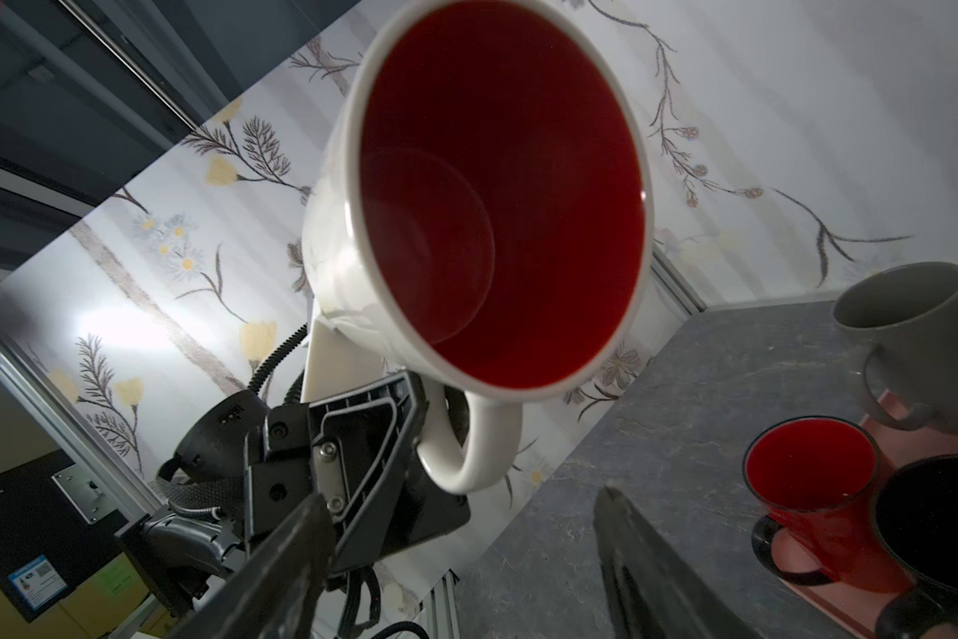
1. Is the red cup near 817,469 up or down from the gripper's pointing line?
For pointing at the red cup near 817,469, the required vertical shift in the tool frame is down.
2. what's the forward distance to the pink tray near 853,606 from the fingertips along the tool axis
I'd say 8.0 centimeters.
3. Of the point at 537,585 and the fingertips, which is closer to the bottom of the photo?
The point at 537,585 is closer to the bottom edge than the fingertips.
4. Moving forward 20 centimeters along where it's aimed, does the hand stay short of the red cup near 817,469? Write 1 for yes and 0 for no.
0
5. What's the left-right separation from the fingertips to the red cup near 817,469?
Around 31.3 centimeters to the right.
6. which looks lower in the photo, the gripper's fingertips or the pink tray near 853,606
The pink tray near 853,606 is lower in the photo.
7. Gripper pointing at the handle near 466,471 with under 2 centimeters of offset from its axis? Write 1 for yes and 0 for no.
1
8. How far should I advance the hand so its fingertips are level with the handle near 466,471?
0.7 centimeters or so.
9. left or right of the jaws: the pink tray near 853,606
Pretty sure it's right.
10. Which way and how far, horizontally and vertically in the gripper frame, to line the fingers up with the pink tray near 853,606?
The gripper should go 29.4 centimeters to the right and 22.1 centimeters down.
